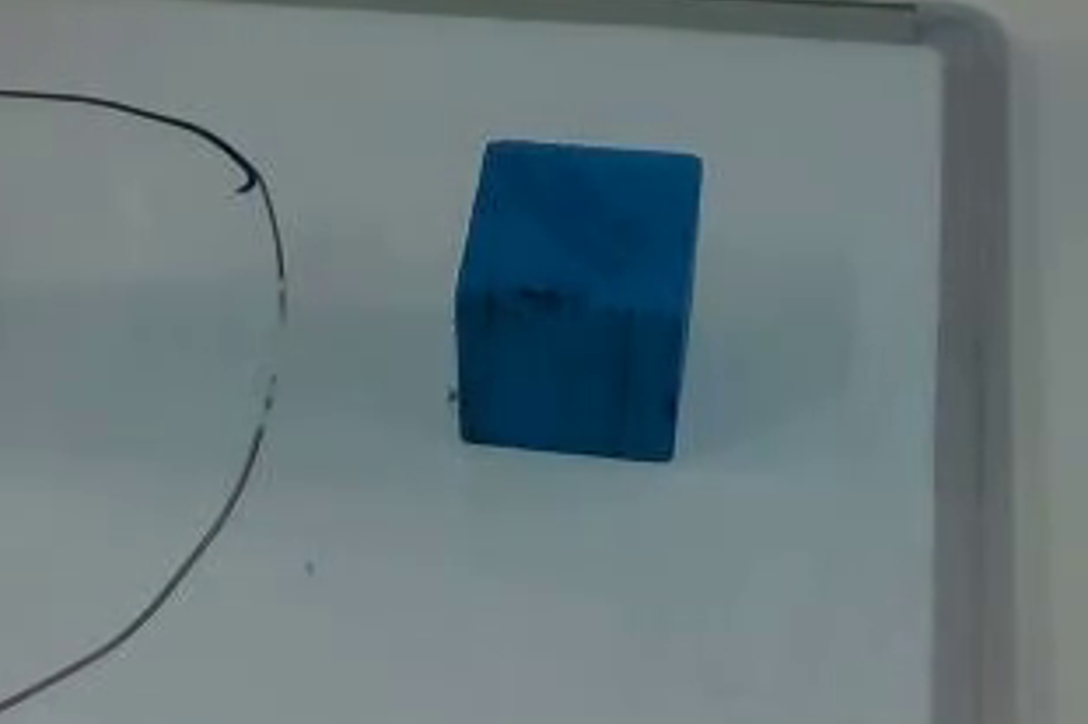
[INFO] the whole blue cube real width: 0.047 metres
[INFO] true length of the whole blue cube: 0.066 metres
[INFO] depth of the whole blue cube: 0.441 metres
